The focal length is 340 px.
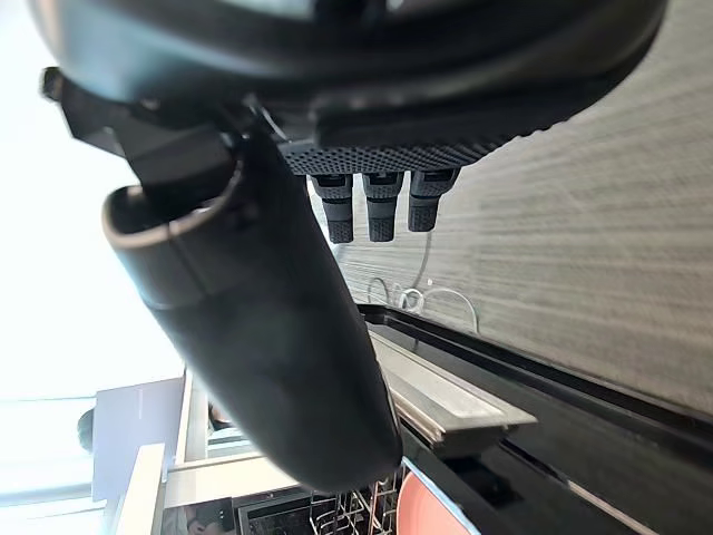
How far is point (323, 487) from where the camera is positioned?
0.252 ft

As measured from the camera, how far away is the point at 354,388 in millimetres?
71

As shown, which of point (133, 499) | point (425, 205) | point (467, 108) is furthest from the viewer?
point (133, 499)

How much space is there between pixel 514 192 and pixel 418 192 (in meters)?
0.80

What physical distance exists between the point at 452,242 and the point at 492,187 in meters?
0.20

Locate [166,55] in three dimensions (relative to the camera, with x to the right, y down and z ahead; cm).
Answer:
(-2.5, -2.8, 4.3)

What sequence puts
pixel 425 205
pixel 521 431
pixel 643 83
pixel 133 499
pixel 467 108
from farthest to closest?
pixel 643 83 → pixel 133 499 → pixel 521 431 → pixel 425 205 → pixel 467 108

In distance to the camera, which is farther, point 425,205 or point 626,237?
point 626,237

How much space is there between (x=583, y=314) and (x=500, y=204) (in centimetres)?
33.8

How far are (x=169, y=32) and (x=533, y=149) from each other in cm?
90.2

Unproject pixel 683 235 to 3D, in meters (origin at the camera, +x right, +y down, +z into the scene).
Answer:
(0.513, -0.054, 0.525)

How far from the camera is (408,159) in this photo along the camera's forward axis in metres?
0.07

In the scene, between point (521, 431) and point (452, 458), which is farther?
point (521, 431)

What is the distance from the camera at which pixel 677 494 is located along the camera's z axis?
0.17m

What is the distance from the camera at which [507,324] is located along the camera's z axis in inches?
32.40

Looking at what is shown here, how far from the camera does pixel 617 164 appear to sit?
622 millimetres

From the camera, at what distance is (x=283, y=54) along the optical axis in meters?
0.04

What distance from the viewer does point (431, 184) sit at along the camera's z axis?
0.413 ft

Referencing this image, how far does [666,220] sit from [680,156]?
0.338 feet

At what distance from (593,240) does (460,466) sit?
66.1cm

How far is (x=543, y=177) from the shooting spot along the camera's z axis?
762 millimetres

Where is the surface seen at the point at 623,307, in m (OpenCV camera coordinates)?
(0.471, 0.066, 0.599)

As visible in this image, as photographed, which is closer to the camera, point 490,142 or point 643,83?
point 490,142
